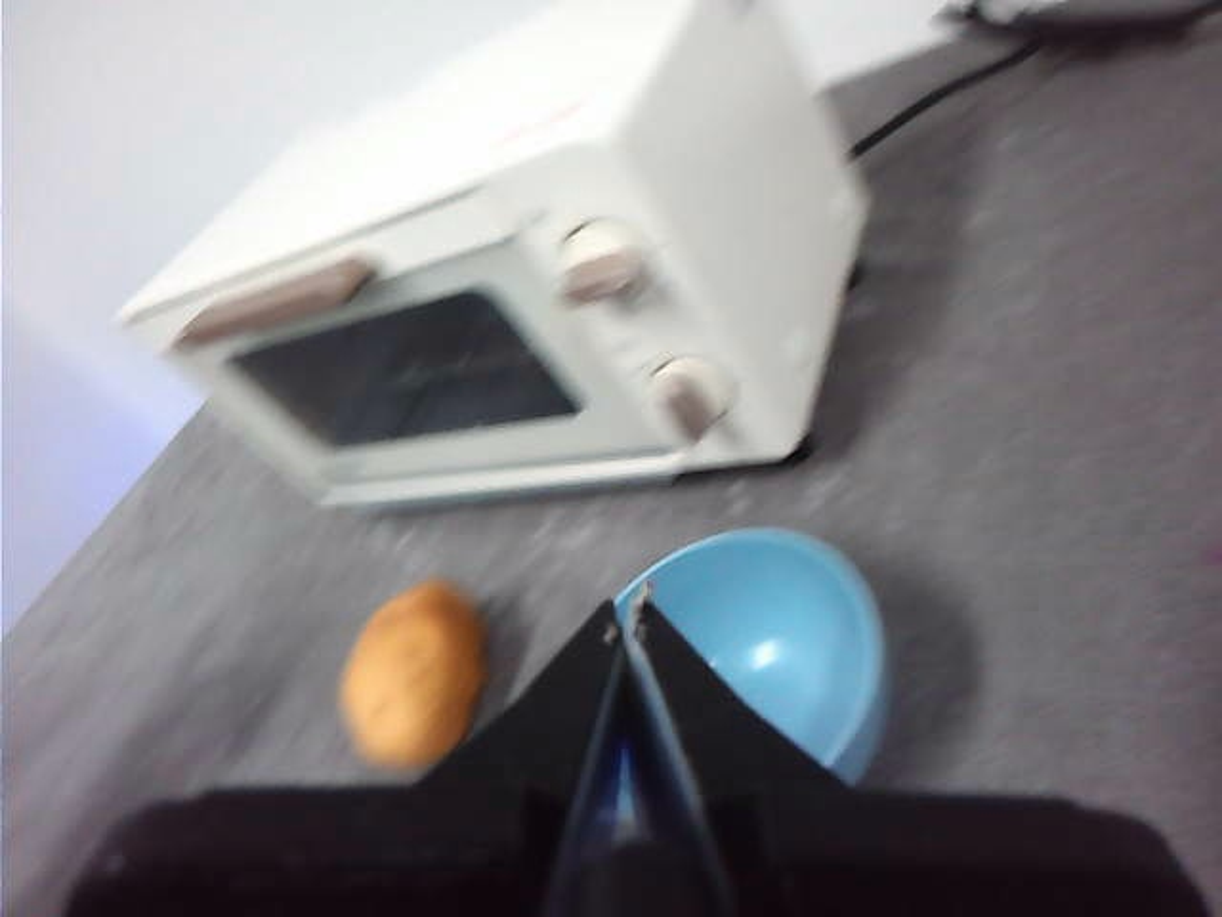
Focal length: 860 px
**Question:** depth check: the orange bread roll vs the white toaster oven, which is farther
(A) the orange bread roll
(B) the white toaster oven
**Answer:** A

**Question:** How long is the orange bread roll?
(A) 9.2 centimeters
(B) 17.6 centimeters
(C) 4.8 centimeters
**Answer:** A

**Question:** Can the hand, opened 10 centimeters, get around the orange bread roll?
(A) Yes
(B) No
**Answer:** A

